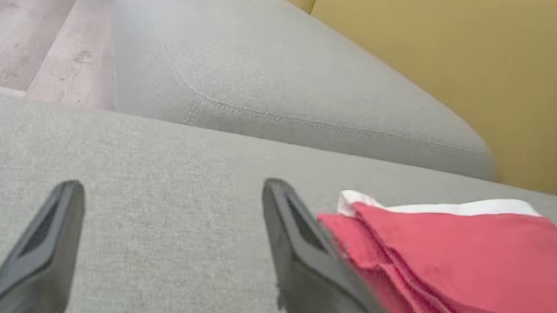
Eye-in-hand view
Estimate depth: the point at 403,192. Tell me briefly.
It's 40.6 cm away.
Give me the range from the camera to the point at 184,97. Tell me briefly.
59.1 cm.
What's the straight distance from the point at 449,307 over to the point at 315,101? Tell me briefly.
About 47.5 cm apart.
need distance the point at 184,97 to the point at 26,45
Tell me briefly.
It's about 107.5 cm.
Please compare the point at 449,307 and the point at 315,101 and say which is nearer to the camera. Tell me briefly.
The point at 449,307 is nearer the lens.
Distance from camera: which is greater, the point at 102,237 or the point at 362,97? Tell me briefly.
The point at 362,97 is further.
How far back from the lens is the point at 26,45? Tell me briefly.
Maybe 134.7 cm.
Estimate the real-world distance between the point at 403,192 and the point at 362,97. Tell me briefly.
Close to 34.0 cm.
